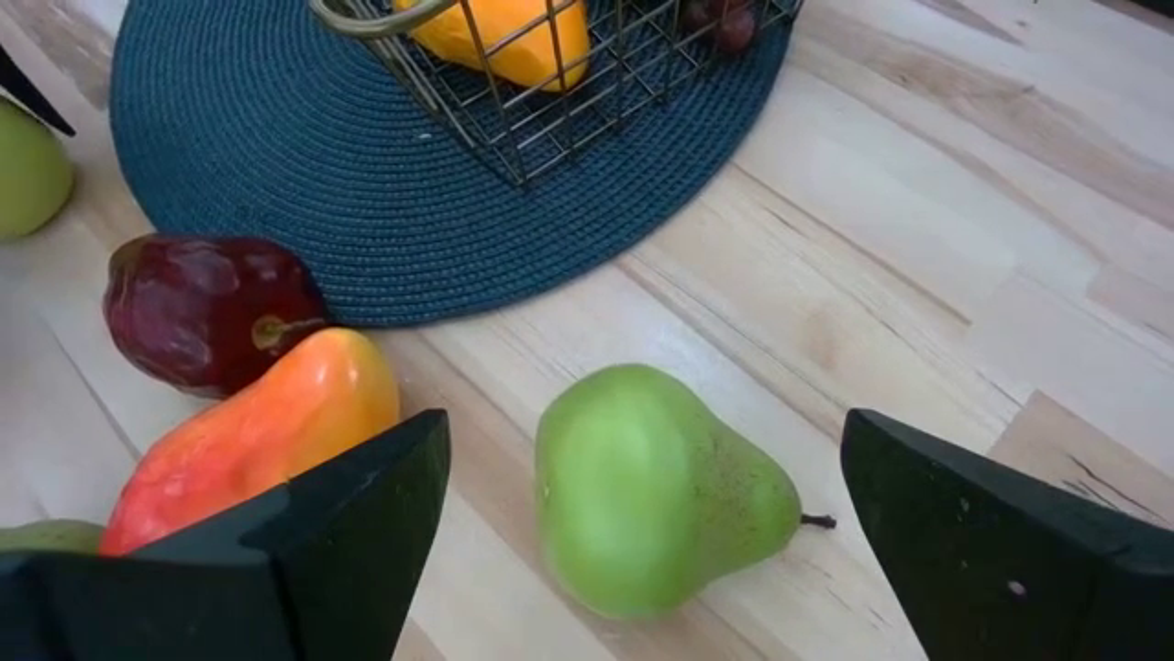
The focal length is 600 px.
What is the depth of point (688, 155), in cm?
26.5
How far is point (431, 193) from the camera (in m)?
0.278
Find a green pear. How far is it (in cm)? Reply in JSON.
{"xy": [666, 496], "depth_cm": 15.9}
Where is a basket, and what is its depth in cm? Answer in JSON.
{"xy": [666, 57], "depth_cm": 26.5}
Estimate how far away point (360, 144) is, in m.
0.294
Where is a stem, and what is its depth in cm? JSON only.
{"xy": [826, 522], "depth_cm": 20.8}
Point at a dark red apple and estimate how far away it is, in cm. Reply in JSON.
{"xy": [213, 303], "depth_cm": 21.1}
